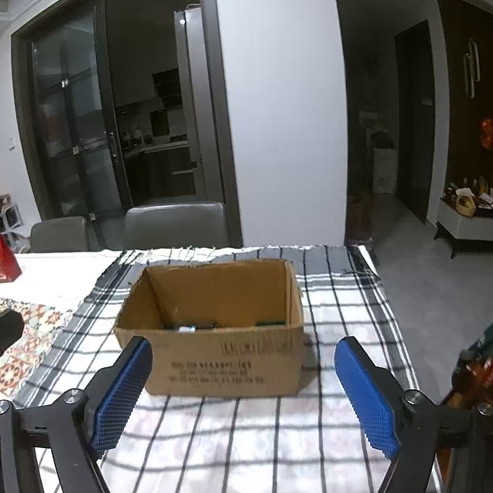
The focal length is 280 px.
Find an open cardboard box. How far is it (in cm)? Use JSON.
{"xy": [217, 357], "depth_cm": 32.2}
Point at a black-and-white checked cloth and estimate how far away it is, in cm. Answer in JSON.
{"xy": [240, 448], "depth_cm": 30.8}
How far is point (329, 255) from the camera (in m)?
0.698
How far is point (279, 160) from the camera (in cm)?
136.5
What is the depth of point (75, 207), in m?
1.799
